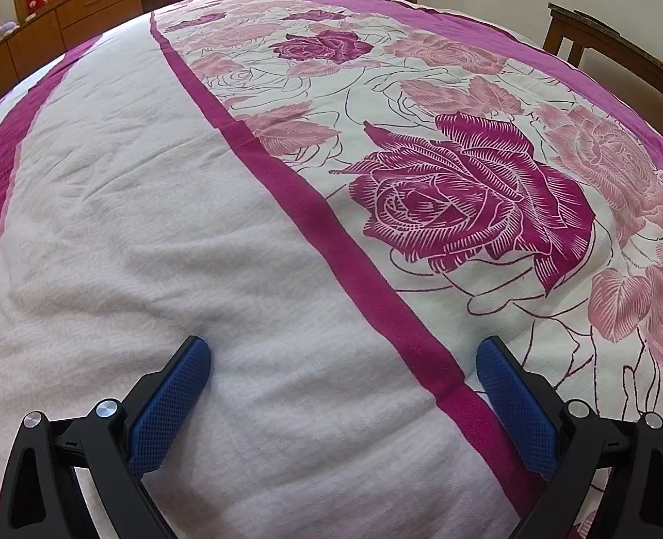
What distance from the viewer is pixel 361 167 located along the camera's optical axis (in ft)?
0.459

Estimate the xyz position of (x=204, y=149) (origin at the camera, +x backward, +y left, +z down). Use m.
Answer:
(-0.157, 0.071, -0.065)

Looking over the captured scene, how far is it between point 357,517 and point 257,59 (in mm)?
314

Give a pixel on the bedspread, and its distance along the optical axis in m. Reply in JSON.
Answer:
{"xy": [149, 236], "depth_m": 0.124}

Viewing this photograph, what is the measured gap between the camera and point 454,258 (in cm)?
11.0

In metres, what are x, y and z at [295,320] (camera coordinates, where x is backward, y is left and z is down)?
(-0.103, 0.012, 0.017)

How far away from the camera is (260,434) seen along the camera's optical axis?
83 millimetres

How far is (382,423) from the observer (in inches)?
3.30

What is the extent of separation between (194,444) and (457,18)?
21.53 inches

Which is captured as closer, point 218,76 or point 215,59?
point 218,76

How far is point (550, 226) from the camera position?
113 mm

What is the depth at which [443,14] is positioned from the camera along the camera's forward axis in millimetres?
358

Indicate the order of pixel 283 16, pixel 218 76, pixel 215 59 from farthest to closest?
pixel 283 16, pixel 215 59, pixel 218 76

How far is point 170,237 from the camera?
0.123 m

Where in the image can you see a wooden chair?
[644,71]

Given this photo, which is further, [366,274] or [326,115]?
[326,115]

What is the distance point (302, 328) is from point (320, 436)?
0.035m

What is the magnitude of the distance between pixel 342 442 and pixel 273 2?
672 mm

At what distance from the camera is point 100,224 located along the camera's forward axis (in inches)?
5.10
